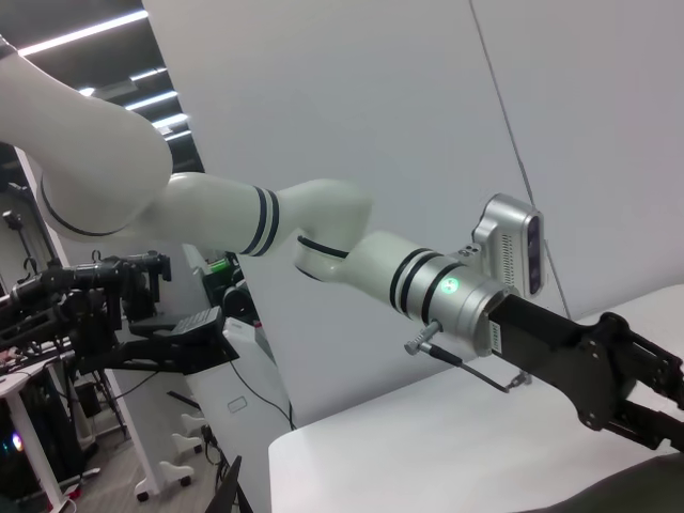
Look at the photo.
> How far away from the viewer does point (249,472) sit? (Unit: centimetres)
171.3
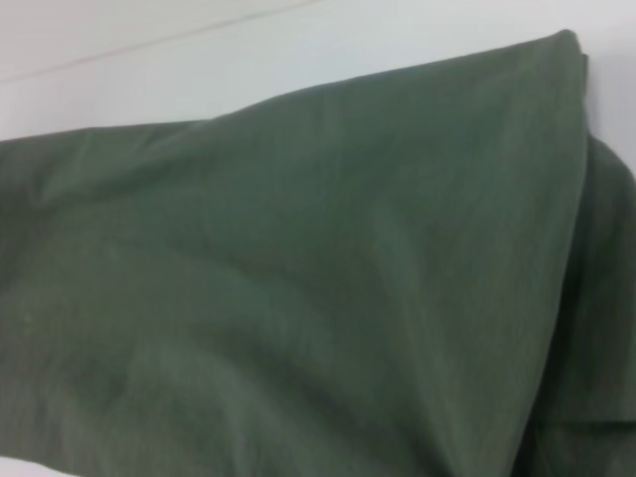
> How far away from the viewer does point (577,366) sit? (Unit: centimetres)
21.1
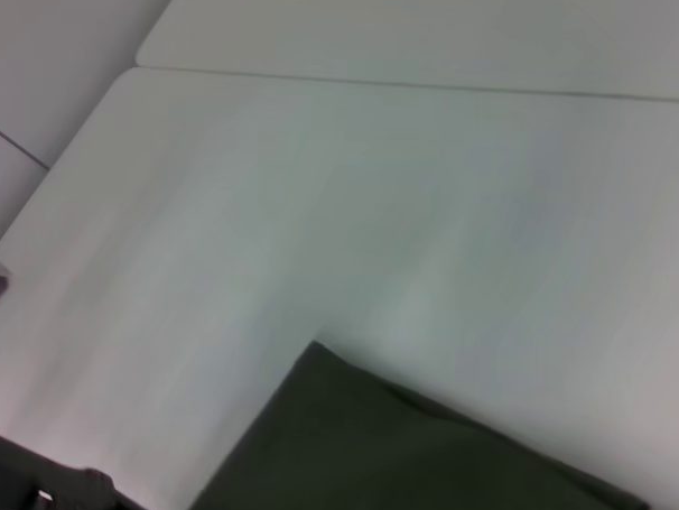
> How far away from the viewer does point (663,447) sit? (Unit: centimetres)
32.0
